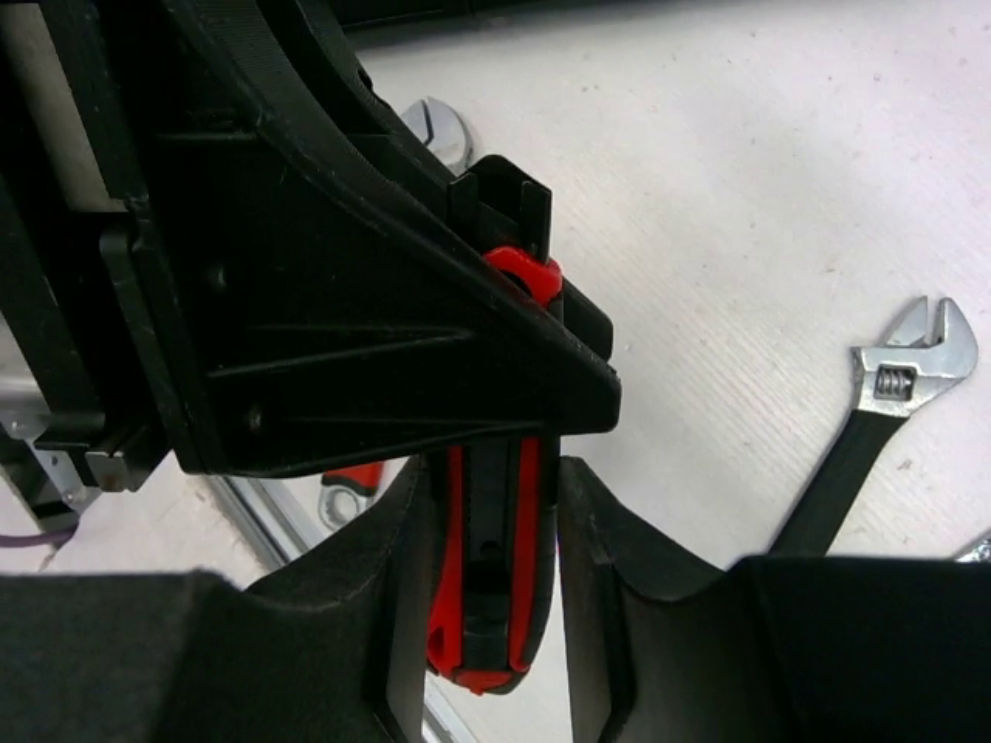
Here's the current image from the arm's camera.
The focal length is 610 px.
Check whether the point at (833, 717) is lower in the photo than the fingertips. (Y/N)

Y

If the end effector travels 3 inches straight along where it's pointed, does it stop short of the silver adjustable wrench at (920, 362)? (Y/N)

Y

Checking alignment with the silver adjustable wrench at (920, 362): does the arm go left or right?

right

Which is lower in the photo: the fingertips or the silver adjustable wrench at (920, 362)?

the fingertips

